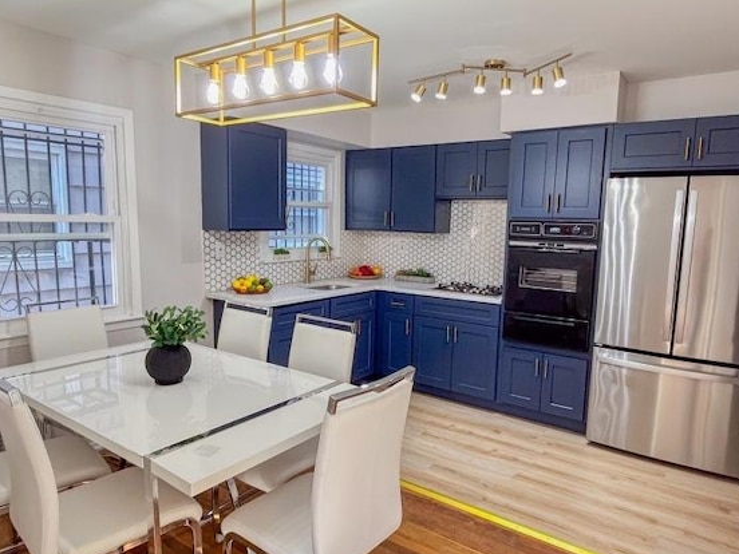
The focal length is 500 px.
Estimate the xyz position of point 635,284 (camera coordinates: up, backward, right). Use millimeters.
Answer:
(-48, -3160, 1691)

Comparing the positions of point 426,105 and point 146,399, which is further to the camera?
point 426,105

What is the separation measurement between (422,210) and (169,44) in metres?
2.33

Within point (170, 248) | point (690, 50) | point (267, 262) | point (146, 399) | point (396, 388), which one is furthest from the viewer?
point (267, 262)

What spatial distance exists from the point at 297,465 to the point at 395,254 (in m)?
3.20

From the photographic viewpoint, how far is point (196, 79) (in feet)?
8.75

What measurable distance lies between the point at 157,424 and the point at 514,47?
2650 millimetres

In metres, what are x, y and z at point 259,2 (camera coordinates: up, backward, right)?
(1.27, -2.39, -0.51)

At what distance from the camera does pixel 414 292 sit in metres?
4.24

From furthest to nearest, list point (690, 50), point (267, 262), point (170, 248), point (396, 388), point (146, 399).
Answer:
point (267, 262)
point (170, 248)
point (690, 50)
point (146, 399)
point (396, 388)

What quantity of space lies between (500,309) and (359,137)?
2145 mm

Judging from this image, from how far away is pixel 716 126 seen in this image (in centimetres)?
293

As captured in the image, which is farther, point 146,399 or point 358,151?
point 358,151

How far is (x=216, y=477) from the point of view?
145 cm

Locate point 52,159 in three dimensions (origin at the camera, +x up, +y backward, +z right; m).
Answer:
(0.68, -3.03, -1.85)

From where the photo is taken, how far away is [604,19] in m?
2.46

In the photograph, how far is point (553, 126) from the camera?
11.5 ft

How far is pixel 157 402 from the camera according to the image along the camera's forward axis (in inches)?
78.2

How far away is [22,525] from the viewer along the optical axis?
5.32 feet

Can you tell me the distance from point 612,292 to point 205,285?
112 inches

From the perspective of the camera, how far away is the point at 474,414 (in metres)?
3.88

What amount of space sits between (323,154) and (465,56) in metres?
2.05

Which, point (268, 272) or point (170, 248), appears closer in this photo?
point (170, 248)
